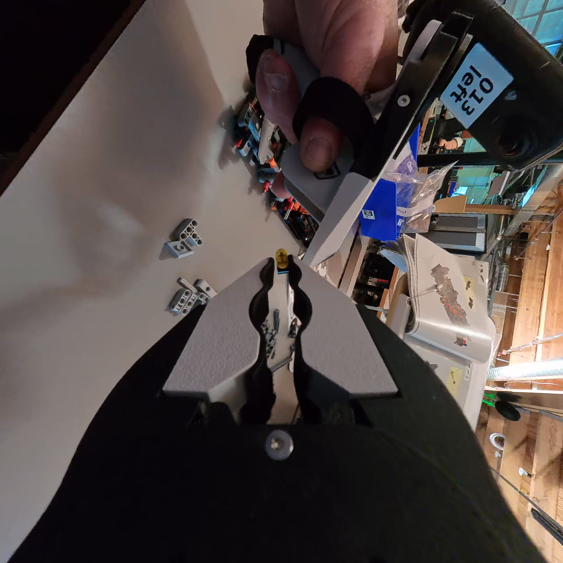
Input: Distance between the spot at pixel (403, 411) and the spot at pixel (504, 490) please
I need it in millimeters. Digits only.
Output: 7585
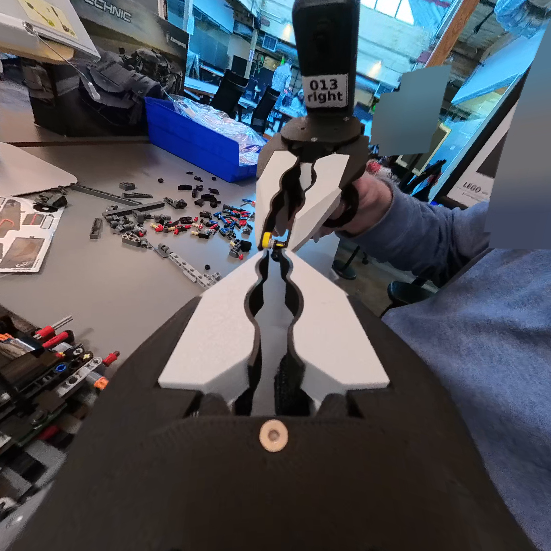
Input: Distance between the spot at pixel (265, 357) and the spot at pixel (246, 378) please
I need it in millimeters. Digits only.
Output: 191
